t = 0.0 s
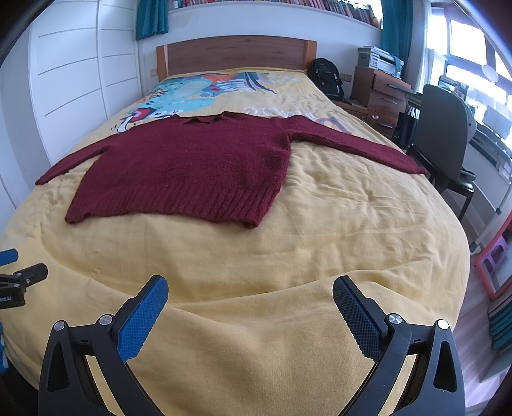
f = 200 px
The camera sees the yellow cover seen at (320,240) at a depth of 0.26 m.
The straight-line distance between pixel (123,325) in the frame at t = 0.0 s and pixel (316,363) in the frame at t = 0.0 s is 0.16 m.
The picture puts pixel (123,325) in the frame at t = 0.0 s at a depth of 0.06 m.
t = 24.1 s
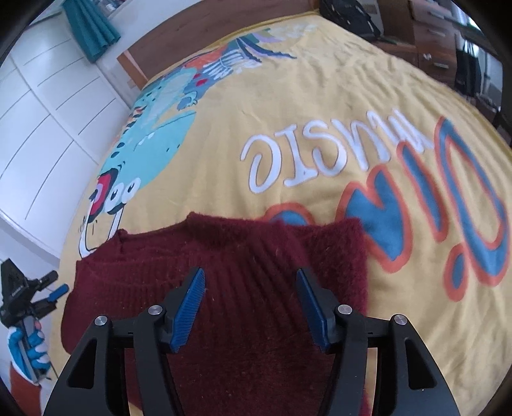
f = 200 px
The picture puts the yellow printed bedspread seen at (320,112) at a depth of 0.28 m.
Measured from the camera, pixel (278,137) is 0.28 m away.
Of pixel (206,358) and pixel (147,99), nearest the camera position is pixel (206,358).
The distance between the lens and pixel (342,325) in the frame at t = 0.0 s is 0.16 m.
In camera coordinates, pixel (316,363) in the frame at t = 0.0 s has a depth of 0.14 m.
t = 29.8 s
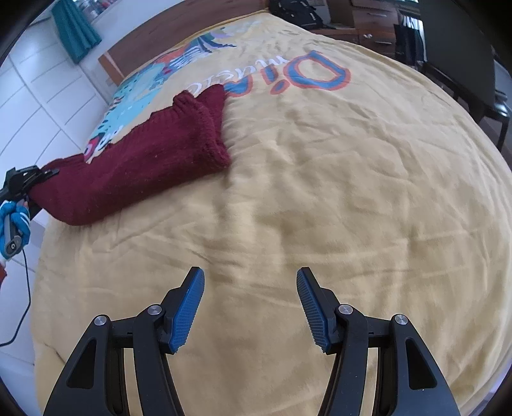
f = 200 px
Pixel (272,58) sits 0.39 m from the camera.
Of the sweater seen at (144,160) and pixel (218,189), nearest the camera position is pixel (218,189).
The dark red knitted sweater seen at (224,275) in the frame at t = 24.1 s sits 0.17 m from the camera.
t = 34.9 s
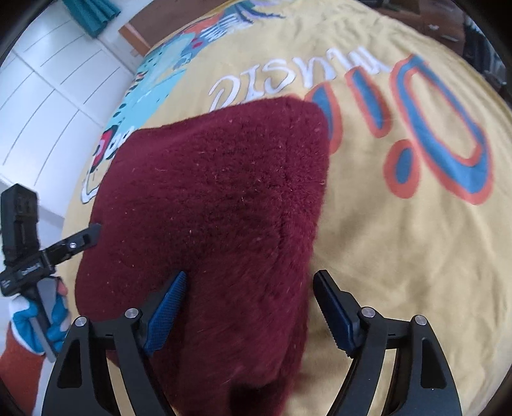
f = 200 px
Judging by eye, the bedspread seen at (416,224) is 0.10 m from the camera.
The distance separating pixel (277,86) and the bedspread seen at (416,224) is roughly 0.22 m.
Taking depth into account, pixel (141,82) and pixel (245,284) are 1.09 m apart.
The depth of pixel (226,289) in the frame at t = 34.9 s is 0.10 m.
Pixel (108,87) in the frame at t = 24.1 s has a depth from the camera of 1.12 m.
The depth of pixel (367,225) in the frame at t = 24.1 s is 0.16 m.
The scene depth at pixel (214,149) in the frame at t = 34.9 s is 0.14 m.
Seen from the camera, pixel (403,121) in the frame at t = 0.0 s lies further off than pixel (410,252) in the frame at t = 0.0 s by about 0.97 m.
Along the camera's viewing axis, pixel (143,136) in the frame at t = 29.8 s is 0.29 m out.
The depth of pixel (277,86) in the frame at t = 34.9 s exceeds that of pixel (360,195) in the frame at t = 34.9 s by 0.09 m.
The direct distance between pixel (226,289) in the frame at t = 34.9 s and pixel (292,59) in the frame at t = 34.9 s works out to 0.33 m.
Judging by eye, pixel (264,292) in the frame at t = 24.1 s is 0.15 m from the camera.
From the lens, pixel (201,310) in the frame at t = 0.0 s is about 0.19 m away.
